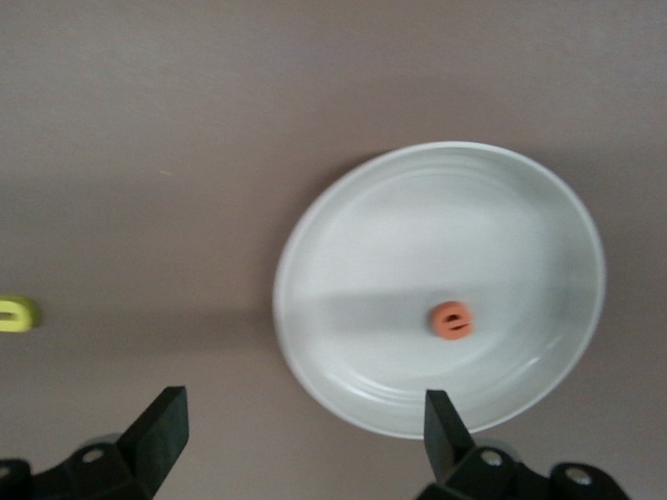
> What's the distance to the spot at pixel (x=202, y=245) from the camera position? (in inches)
10.1 inches.
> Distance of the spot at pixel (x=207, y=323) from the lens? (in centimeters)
27.4 centimeters.
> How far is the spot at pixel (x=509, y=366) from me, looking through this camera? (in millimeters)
275 millimeters.
